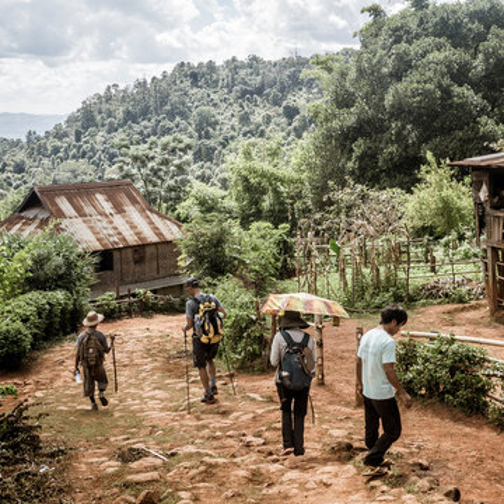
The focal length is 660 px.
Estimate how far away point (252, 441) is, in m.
8.109
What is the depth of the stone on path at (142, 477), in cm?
694.1
